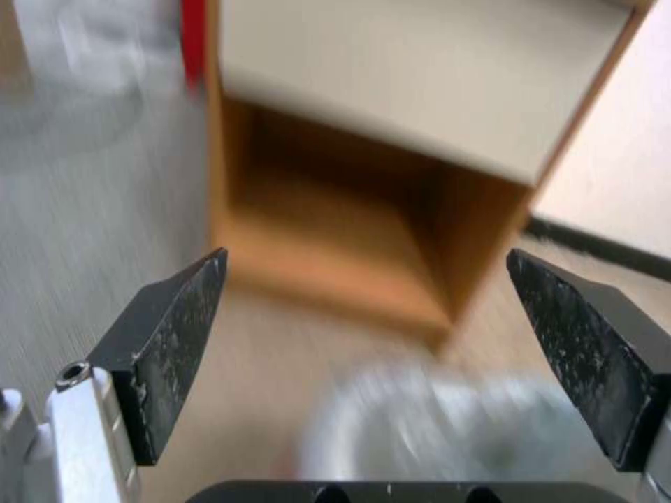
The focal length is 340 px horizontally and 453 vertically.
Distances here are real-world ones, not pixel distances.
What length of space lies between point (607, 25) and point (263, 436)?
1.582 feet

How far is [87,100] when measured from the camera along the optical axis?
668mm

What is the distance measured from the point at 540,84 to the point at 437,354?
354mm

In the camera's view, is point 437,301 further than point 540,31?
Yes

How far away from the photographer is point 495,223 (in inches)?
18.16

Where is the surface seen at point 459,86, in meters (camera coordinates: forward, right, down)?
(0.341, 0.125, -0.124)

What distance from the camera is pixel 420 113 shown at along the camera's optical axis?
35.9 cm

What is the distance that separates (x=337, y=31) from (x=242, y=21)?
3.49 inches

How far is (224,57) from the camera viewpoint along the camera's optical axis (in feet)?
1.11

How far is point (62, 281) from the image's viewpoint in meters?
0.46

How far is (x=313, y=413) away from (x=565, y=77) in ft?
1.34

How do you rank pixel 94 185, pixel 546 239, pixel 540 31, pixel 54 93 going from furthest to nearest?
pixel 546 239, pixel 54 93, pixel 94 185, pixel 540 31

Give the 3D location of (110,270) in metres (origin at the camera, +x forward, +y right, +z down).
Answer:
(0.487, -0.325, 0.022)

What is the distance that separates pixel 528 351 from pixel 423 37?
527mm

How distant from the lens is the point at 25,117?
1.963ft

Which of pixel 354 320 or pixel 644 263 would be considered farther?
pixel 644 263

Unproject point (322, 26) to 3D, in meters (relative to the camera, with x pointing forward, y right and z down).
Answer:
(0.317, -0.012, -0.157)

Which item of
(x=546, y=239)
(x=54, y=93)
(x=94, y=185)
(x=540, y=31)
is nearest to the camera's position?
(x=540, y=31)

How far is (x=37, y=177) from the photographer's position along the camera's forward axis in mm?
538

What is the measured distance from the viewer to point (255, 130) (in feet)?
2.17

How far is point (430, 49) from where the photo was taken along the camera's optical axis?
32.3cm

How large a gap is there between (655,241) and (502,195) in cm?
77.7
